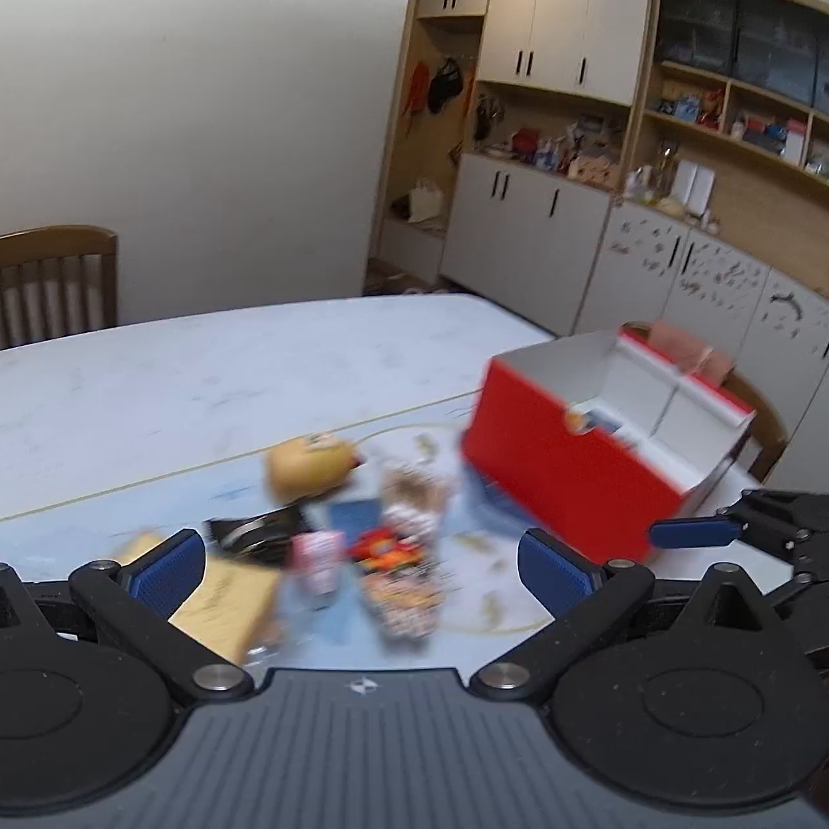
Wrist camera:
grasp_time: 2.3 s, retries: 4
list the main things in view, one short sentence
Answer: There's a table, an open red box, a yellow rounded object, a tan block, a few small colourful items, wooden chairs, cabinets, shelves and the gripper.
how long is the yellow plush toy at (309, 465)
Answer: approx. 0.08 meters
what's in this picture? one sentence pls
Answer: A gripper's view of a white table with a red box and a blurry pile of small items on it, with a wooden chair, white cabinets and shelves behind.
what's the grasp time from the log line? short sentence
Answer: The grasp time is 2.3 s.
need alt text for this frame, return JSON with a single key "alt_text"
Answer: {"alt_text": "Black and grey gripper in front of a table holding an open red box and assorted small items, with white cabinets in the background"}
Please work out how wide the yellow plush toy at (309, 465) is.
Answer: approx. 0.05 meters
